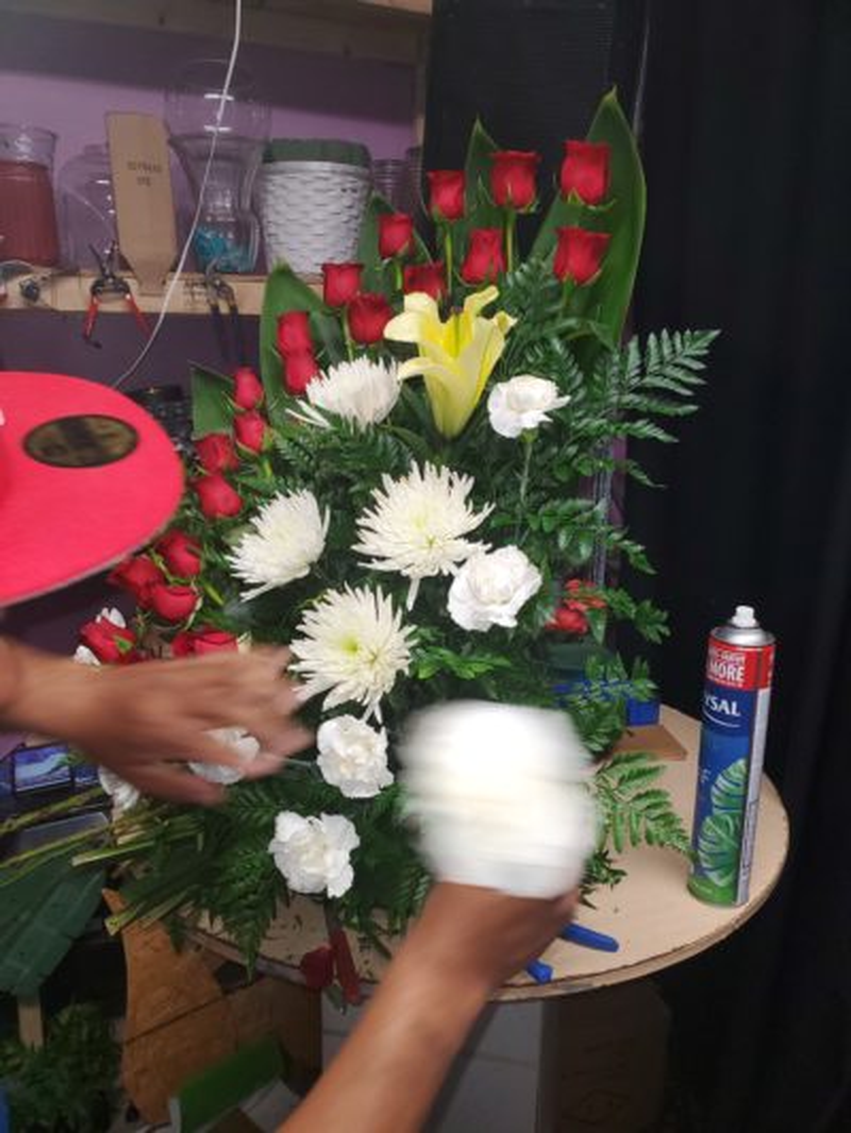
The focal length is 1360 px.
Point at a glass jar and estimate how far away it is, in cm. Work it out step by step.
Position in the image: (228, 160)
Edge pixels: (209, 60), (230, 271)
Size in the image = sqrt((230 - 209)^2 + (271 - 60)^2) = 212 px
Physical size: about 30.6 cm
Depth = focal length * physical size / size in the image = 1360 * 30.6 / 212 = 196.3 cm
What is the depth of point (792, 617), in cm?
170.0
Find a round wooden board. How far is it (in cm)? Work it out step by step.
Position in the image: (618, 912)
Edge pixels: (209, 947), (783, 857)
Size in the image = sqrt((783 - 209)^2 + (947 - 857)^2) = 581 px
Physical size: about 51.5 cm
Depth = focal length * physical size / size in the image = 1360 * 51.5 / 581 = 120.6 cm
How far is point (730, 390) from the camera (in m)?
1.744
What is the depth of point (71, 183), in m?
1.961
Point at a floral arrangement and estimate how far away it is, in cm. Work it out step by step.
Position in the image: (415, 528)
Edge pixels: (243, 942), (613, 94)
Size in the image = sqrt((613 - 243)^2 + (942 - 94)^2) = 925 px
Physical size: about 78.8 cm
Depth = focal length * physical size / size in the image = 1360 * 78.8 / 925 = 115.9 cm
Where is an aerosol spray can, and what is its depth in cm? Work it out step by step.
Position in the image: (730, 757)
Edge pixels: (718, 904), (745, 606)
Size in the image = sqrt((745 - 718)^2 + (904 - 606)^2) = 299 px
Physical size: about 26.6 cm
Depth = focal length * physical size / size in the image = 1360 * 26.6 / 299 = 121.0 cm
